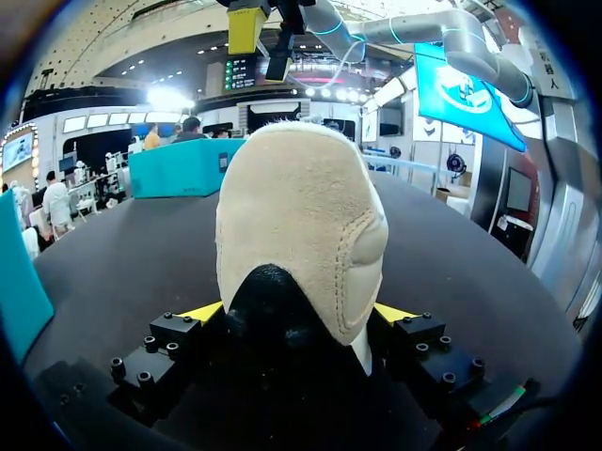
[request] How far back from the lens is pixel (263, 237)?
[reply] Around 6.5 centimetres
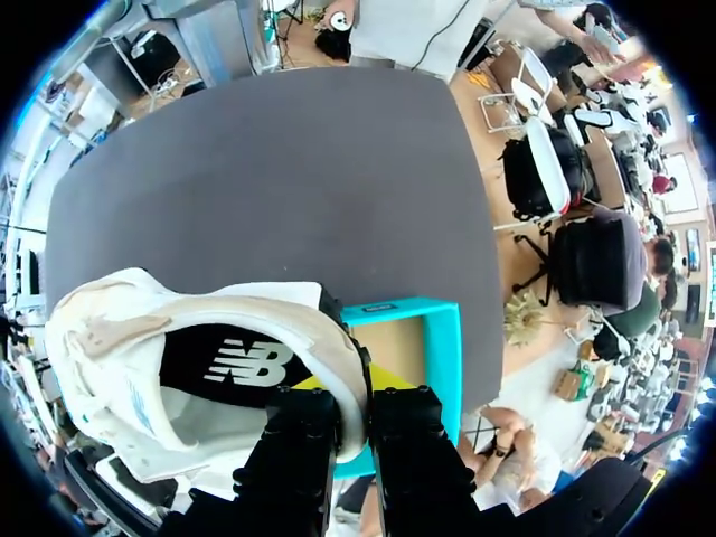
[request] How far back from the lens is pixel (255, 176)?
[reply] Around 43.7 centimetres
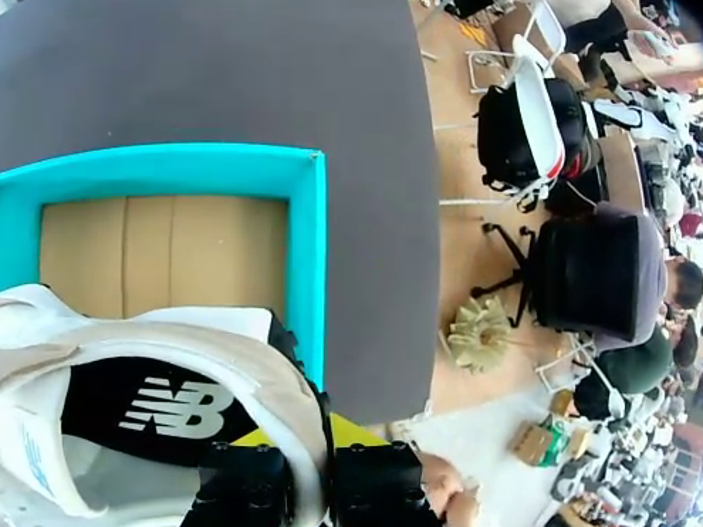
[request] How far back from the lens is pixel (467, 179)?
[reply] Around 147.7 centimetres
